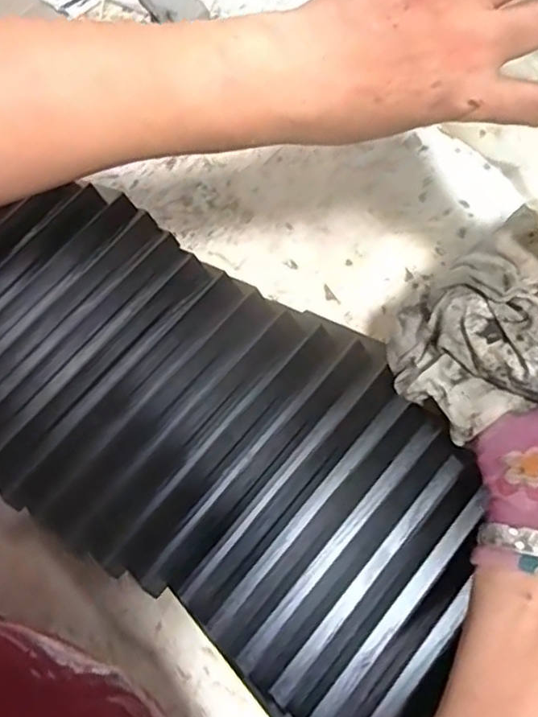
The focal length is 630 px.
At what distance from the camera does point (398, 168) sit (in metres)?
0.540

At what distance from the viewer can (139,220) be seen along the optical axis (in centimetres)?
45.1

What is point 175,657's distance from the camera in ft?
1.442

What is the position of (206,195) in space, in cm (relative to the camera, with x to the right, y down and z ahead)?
(-5.5, -14.2, 53.4)

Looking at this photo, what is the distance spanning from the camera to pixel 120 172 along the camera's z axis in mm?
541

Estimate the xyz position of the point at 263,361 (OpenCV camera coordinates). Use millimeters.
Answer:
(-4, 1, 428)

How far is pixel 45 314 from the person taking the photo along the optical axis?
1.431 ft

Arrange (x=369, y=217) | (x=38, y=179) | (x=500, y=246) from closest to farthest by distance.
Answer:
(x=38, y=179)
(x=500, y=246)
(x=369, y=217)

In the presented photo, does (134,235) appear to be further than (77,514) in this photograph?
Yes

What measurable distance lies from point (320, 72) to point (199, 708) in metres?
0.392

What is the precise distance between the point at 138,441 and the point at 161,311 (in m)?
0.089

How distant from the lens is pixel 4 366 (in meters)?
0.427

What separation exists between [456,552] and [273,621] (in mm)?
116

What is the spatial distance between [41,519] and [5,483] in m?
0.033

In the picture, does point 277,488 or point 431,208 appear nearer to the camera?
point 277,488

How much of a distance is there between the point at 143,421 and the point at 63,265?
0.128 m

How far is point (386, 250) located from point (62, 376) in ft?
0.899

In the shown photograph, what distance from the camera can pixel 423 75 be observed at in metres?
0.259

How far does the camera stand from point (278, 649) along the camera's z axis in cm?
38.2

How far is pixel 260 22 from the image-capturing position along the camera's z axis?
0.250 m

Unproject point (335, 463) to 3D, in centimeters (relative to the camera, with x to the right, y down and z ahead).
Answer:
(4.1, 6.6, 41.5)

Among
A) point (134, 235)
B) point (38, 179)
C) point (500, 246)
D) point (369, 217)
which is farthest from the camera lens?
point (369, 217)
